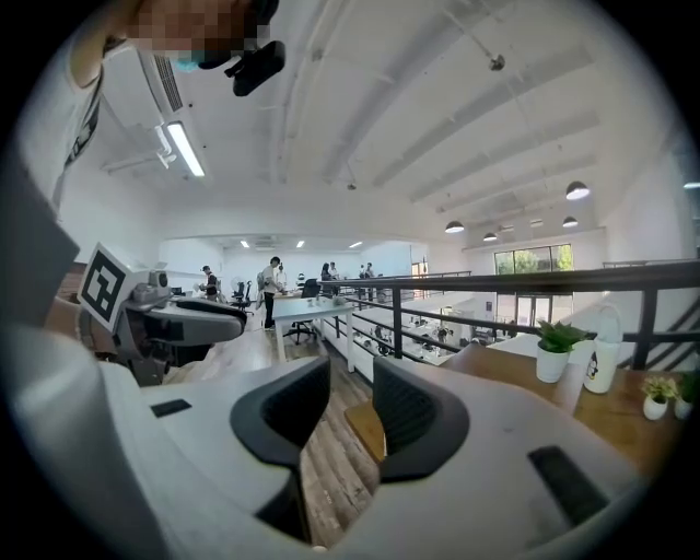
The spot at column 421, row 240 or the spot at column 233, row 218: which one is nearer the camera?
the spot at column 233, row 218

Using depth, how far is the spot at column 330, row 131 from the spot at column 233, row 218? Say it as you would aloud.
nine feet

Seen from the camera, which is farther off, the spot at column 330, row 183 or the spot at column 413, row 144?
the spot at column 330, row 183

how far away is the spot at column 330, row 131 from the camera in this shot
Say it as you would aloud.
eight feet

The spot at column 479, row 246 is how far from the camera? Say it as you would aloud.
eighteen feet

